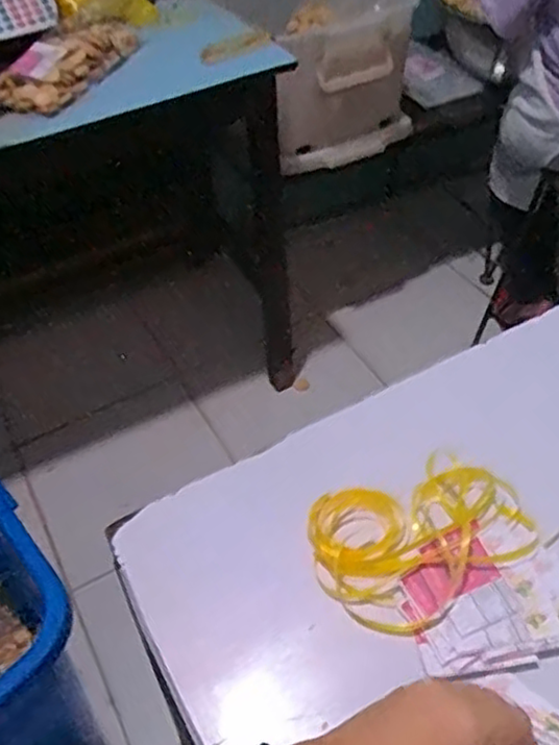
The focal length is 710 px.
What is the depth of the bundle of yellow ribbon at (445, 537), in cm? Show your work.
Opposite edges: (328, 596), (494, 473)
True span ≈ 15.4 cm
Apparent span = sqrt((494 - 328)^2 + (596 - 473)^2) = 207 px
Depth = focal length * true span / apparent span = 710 * 15.4 / 207 = 52.8 cm
